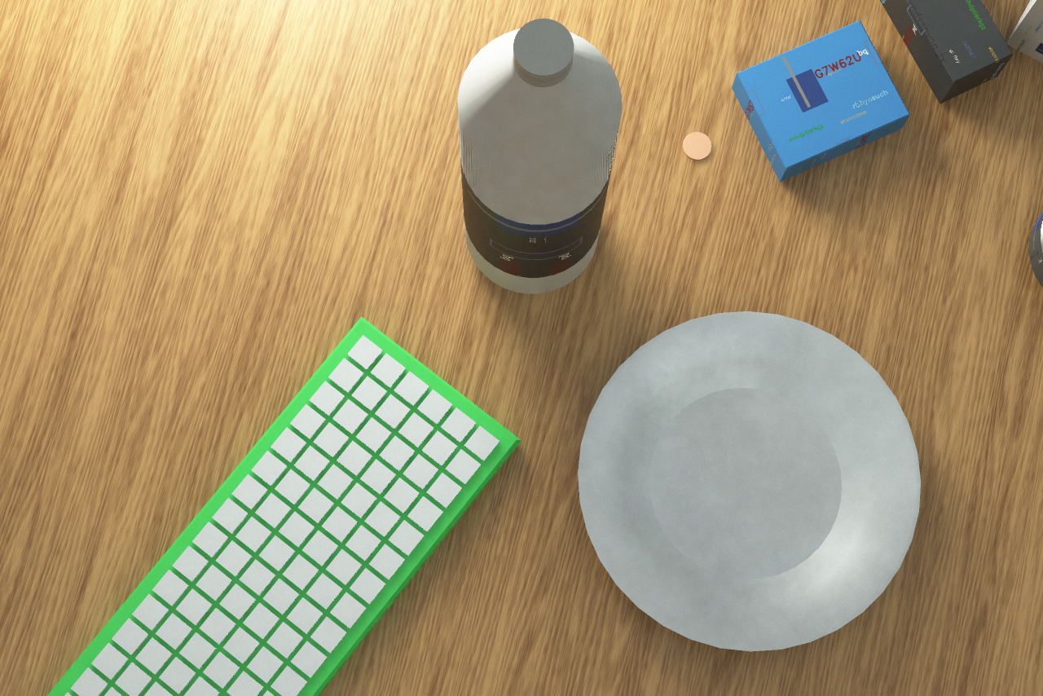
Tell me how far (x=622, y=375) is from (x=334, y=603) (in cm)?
23.0

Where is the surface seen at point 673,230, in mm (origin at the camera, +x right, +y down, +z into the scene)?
(100, -77, 1207)

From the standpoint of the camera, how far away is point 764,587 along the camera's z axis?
3.768 ft

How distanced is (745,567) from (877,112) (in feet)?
1.014

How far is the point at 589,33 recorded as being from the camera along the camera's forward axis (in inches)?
48.71

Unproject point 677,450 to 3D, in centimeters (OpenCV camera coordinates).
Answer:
(9.9, 6.5, 117.0)

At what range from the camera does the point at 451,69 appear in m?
1.230

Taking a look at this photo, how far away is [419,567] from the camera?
1143 mm

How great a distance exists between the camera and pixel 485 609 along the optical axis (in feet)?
3.771

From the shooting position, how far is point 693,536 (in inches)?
45.56

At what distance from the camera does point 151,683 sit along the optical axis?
44.19 inches

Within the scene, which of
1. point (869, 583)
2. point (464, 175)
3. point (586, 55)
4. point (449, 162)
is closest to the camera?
point (586, 55)

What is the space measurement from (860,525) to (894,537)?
2.3 cm

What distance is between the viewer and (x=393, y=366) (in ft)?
3.826

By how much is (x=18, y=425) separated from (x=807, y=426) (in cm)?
50.5

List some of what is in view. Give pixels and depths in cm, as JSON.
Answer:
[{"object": "coin", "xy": [697, 146], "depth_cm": 121.8}, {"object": "box", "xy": [820, 100], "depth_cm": 119.9}]

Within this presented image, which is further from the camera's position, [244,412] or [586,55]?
[244,412]

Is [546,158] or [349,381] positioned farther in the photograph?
[349,381]
